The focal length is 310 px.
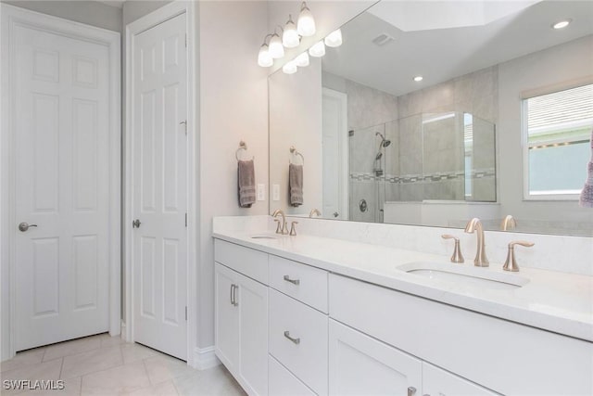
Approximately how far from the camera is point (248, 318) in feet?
5.09

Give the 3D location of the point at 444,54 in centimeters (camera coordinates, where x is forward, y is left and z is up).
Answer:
(128, -62, 60)

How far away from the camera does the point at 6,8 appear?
212 centimetres

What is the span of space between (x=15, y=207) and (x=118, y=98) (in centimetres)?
108

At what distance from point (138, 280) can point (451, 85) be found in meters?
2.40

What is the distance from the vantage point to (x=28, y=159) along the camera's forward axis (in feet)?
7.33

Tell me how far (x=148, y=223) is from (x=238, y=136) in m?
0.94

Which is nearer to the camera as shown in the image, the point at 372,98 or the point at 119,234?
the point at 372,98

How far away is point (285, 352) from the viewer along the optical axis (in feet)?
4.10

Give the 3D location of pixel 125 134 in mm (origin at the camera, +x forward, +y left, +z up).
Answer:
(2416, 1351, 498)

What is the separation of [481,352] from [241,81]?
82.1 inches

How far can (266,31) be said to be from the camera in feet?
7.64

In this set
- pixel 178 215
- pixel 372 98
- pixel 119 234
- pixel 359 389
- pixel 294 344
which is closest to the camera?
pixel 359 389

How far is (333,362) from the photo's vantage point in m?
1.02

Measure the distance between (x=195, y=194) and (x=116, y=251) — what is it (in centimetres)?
107

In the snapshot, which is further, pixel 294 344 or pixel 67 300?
pixel 67 300

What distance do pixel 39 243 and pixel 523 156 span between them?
3.00 m

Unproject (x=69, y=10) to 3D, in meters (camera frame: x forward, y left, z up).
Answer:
(2.35, 1.75, 1.44)

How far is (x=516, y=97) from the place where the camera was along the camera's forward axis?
106cm

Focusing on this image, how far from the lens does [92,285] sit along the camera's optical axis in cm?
247

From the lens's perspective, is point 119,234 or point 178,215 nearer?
point 178,215

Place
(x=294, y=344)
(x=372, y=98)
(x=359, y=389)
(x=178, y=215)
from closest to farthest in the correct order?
(x=359, y=389) < (x=294, y=344) < (x=372, y=98) < (x=178, y=215)

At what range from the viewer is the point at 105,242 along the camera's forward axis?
2.52m
